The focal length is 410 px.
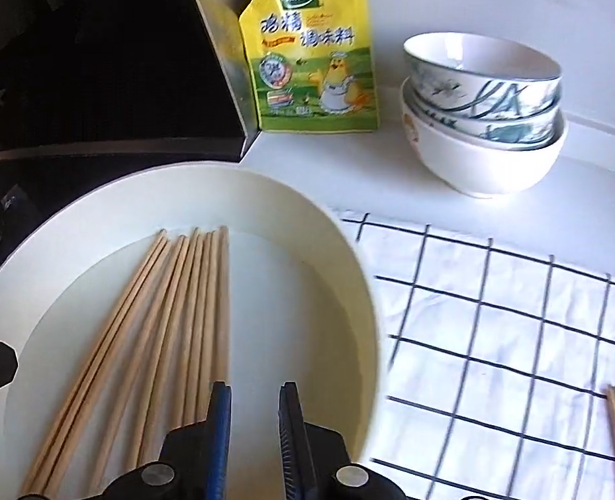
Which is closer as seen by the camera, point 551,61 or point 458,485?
point 458,485

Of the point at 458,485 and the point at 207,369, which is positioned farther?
the point at 207,369

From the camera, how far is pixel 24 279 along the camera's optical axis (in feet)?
0.86

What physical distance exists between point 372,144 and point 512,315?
213 millimetres

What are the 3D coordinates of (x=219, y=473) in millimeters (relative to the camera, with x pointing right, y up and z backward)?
(-18, -47, -75)

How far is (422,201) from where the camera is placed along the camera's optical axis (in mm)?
330

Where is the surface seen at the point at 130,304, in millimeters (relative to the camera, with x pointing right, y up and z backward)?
(-125, -37, -268)

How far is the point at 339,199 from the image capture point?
345 millimetres

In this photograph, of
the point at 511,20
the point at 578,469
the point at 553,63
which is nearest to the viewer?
the point at 578,469

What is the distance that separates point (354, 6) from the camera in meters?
0.32

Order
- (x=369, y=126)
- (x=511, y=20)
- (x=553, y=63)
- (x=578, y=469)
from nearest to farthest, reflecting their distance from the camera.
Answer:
(x=578, y=469), (x=553, y=63), (x=511, y=20), (x=369, y=126)

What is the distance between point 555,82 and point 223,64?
0.27 m

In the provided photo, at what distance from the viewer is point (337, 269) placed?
23.3 centimetres

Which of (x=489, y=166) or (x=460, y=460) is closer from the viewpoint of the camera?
(x=460, y=460)

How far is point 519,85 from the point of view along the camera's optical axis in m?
0.21

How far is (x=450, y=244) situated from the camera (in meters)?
0.28

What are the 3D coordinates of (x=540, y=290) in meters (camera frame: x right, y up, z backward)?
(0.160, -0.022, -0.245)

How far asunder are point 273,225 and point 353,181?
115 millimetres

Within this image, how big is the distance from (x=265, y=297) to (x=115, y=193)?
0.14 meters

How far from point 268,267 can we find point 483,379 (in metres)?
0.16

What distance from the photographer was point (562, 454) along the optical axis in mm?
187

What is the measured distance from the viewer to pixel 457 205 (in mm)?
322

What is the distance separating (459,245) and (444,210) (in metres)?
0.06
